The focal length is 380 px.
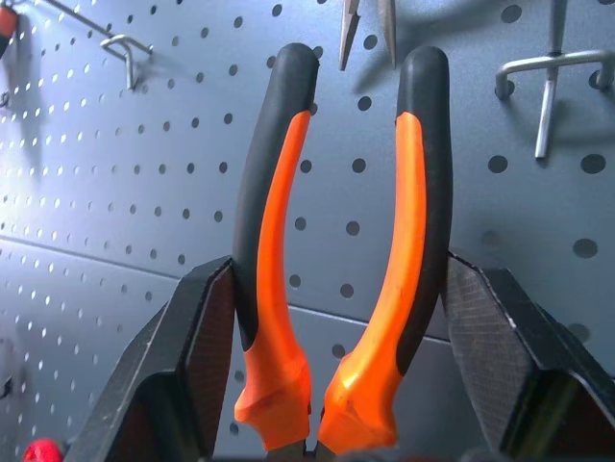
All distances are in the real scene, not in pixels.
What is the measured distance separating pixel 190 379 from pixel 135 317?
0.192 metres

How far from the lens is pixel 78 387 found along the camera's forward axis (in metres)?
0.257

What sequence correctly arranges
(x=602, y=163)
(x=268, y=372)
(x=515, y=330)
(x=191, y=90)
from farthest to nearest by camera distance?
(x=191, y=90)
(x=602, y=163)
(x=268, y=372)
(x=515, y=330)

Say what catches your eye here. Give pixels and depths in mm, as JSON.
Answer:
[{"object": "orange-and-black-handled pliers", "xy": [407, 236], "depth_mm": 84}]

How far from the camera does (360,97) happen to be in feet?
0.525

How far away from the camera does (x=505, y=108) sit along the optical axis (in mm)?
132

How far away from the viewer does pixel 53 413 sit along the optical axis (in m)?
0.271

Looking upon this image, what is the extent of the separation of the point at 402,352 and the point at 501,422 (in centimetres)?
2.2

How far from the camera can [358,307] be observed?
15.7 centimetres

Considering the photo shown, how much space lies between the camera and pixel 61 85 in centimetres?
28.6

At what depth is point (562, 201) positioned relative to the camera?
12.4 cm

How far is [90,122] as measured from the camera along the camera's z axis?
0.862ft

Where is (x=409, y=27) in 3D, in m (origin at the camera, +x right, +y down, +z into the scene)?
(0.043, -0.081, 0.150)

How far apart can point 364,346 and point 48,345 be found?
11.45 inches

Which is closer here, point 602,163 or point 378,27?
point 602,163

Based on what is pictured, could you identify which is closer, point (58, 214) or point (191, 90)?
point (191, 90)

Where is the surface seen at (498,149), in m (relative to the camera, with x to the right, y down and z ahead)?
(0.070, -0.029, 0.133)

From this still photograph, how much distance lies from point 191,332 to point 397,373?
0.045 m
